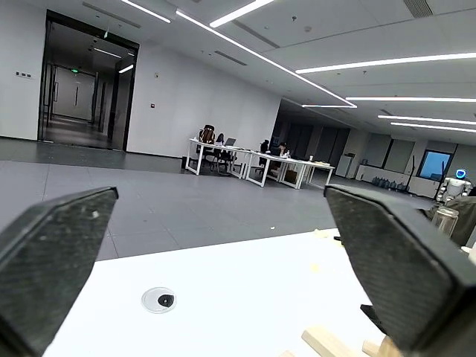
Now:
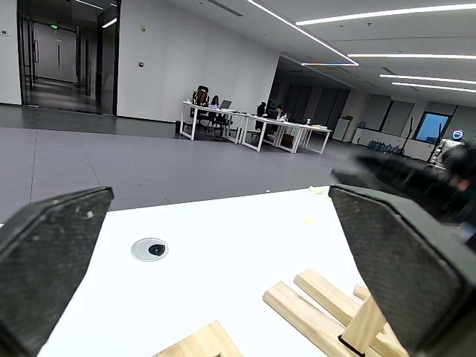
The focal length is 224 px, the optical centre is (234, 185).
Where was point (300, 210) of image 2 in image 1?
[305, 254]
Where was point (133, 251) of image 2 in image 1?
[143, 301]
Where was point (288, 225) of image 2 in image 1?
[295, 272]
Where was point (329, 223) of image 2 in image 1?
[335, 269]
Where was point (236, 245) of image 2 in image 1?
[243, 295]
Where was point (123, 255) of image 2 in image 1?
[133, 306]
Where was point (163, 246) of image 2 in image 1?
[171, 297]
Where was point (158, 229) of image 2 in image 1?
[166, 277]
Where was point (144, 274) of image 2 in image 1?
[153, 328]
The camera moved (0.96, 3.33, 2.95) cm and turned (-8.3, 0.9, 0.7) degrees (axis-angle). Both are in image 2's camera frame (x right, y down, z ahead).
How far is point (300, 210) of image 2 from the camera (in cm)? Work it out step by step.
Match in image 1: (305, 254)
Lens distortion: small
Without the rotation = (305, 254) rotated by (8.3, -0.9, -0.7) degrees = (300, 219)
Disparity in y = 219 − 210 = 9 px, too small to triangulate
Estimated depth ≈ 72.3 cm
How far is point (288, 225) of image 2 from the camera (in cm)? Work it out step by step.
Match in image 1: (295, 272)
Lens distortion: small
Without the rotation = (295, 272) rotated by (8.3, -0.9, -0.7) degrees = (289, 235)
Disparity in y = 235 − 225 = 10 px
Pixels from centre = 235 − 185 = 50 px
Depth = (focal length × move down − pixels from centre × move ahead) ÷ disparity = (224 × 3.33 − 50 × 2.95) ÷ 10 = (745.92 − 147.5) ÷ 10 = 598.42 ÷ 10 = 59.8 cm
